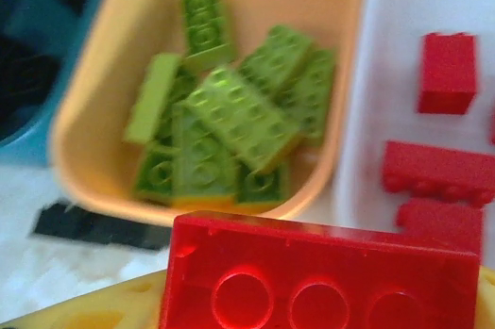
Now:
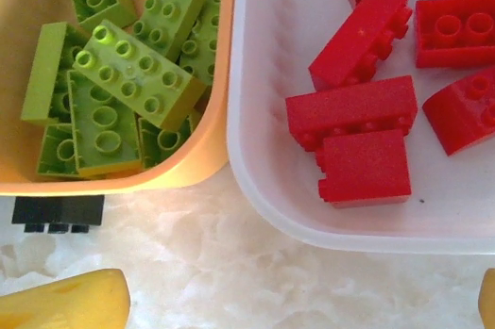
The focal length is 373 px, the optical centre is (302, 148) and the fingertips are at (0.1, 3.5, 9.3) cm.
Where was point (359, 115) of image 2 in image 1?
[446, 178]
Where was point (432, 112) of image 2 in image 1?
out of view
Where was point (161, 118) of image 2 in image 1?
[262, 163]
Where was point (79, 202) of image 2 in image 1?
[162, 229]
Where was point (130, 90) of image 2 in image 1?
[238, 134]
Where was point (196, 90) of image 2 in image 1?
[295, 142]
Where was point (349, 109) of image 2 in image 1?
[438, 170]
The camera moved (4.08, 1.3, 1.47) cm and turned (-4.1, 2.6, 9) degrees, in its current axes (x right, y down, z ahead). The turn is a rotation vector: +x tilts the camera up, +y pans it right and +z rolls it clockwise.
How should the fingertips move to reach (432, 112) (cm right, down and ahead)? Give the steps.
Same point in image 1: out of view, so can't triangulate
Depth by eye ≈ 19.8 cm
Right of the camera = (x − centre x) × depth ÷ focal length = (432 − 302) × 19.8 ÷ 373 = 6.9 cm
Down from the camera = (y − centre y) × depth ÷ focal length = (112 − 148) × 19.8 ÷ 373 = -1.9 cm
Offset = (right, down, depth) − fingertips = (6.9, -1.9, 19.8) − (0.1, 3.5, 9.3) = (6.8, -5.4, 10.5) cm
Would the fingertips close on that exact spot? no
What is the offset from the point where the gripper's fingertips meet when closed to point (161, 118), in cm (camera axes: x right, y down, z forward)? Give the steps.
Same point in image 1: (262, 163)
Lens distortion: small
With the camera's turn undone = (262, 163) rotated by (4.1, -2.6, -9) degrees = (246, 144)
Disparity in x = 246 − 161 = 85 px
Pixels from centre = 246 − 302 = -56 px
Depth = (focal length × move right − pixels from centre × move ahead) ÷ disparity = (373 × 4.08 − (-56) × 1.47) ÷ 85 = (1521.84 − (-82.32)) ÷ 85 = 1604.16 ÷ 85 = 18.9 cm
Right of the camera = (x − centre x) × depth ÷ focal length = (161 − 302) × 18.9 ÷ 373 = -7.1 cm
Down from the camera = (y − centre y) × depth ÷ focal length = (118 − 148) × 18.9 ÷ 373 = -1.5 cm
Offset = (right, down, depth) − fingertips = (-7.1, -1.5, 18.9) − (0.1, 3.5, 9.3) = (-7.2, -5.0, 9.6) cm
Would the fingertips close on that exact spot? no
